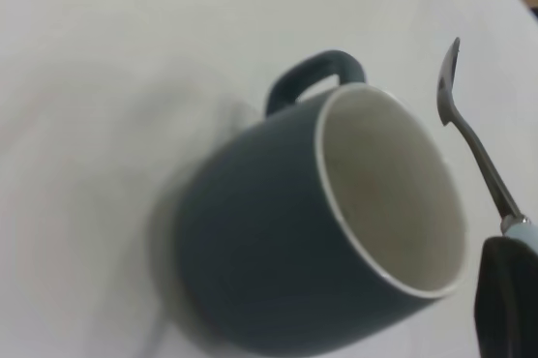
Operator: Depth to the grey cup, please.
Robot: 19.2 centimeters
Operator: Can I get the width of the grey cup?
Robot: 11.3 centimeters
